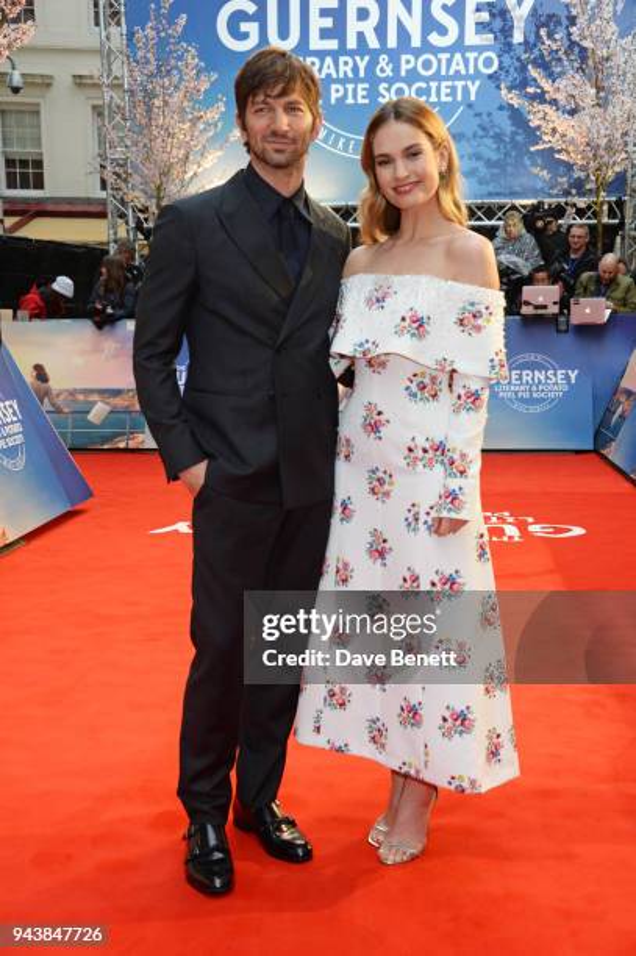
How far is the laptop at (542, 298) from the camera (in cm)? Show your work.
Endpoints: (520, 300), (560, 300)
True size ≈ 33.4 cm
Apparent size = 560 - 520 = 40 px
Focal length ≈ 970 px
Depth = focal length * true size / apparent size = 970 * 33.4 / 40 = 810.0 cm
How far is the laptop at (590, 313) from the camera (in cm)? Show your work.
Endpoints: (569, 311), (610, 311)
True size ≈ 34.7 cm
Apparent size = 610 - 569 = 41 px
Depth = focal length * true size / apparent size = 970 * 34.7 / 41 = 821.0 cm
